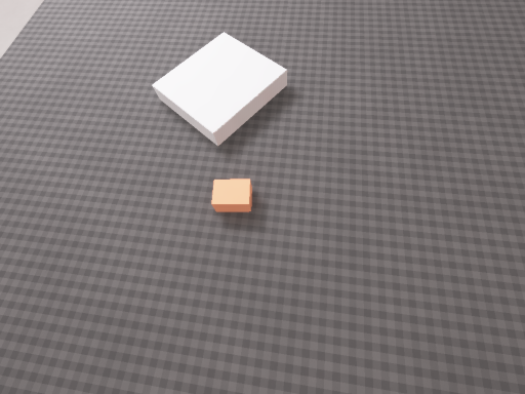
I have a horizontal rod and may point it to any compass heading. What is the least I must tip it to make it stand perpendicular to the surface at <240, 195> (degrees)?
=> 90
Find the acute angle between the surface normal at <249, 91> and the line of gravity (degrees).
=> 0
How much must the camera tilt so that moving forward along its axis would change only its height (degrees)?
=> 24
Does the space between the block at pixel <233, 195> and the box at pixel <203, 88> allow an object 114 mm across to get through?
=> Nope.
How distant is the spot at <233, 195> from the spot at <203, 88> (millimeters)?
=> 150
